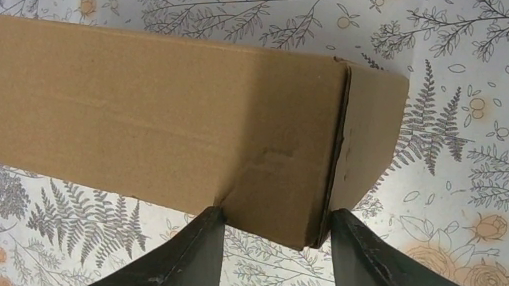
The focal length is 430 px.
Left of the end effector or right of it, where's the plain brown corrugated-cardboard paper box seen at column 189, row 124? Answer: Left
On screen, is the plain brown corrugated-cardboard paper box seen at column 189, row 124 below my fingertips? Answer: No
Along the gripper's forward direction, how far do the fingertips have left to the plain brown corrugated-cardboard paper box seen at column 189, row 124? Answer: ~2 cm
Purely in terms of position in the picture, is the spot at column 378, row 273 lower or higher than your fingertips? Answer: Lower
